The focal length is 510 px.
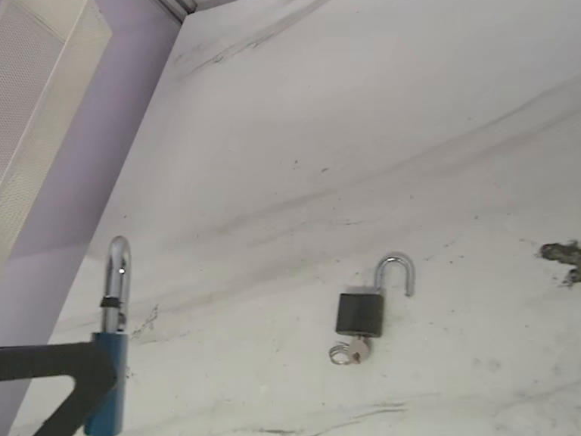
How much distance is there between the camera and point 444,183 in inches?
16.52

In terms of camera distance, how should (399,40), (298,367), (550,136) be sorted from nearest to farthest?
(550,136)
(298,367)
(399,40)

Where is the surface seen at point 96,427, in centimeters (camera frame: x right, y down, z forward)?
(-7.0, 7.0, 17.2)

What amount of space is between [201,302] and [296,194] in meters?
0.136

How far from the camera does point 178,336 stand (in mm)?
499

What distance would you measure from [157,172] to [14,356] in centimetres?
48.9

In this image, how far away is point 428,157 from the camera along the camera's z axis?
43.5cm

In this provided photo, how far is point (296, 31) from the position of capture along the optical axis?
1.927 ft

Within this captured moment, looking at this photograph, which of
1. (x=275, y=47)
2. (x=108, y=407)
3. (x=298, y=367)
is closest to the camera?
(x=108, y=407)

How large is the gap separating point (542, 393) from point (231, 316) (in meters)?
0.241

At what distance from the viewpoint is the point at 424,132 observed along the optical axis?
44.6 centimetres

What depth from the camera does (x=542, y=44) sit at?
0.423 m

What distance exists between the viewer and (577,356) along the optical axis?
1.095 feet

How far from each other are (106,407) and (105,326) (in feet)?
0.089

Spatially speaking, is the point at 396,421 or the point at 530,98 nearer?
the point at 396,421

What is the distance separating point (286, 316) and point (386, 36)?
261 millimetres

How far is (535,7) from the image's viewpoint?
0.439m

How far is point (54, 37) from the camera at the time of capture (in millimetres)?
575

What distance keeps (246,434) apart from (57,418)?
0.279 m

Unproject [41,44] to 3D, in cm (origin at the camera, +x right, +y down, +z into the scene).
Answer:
(-30.4, -19.9, 56.8)

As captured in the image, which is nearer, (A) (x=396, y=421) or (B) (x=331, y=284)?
(A) (x=396, y=421)

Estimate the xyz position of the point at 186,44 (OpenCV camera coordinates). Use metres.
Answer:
(-0.153, -0.233, 0.715)
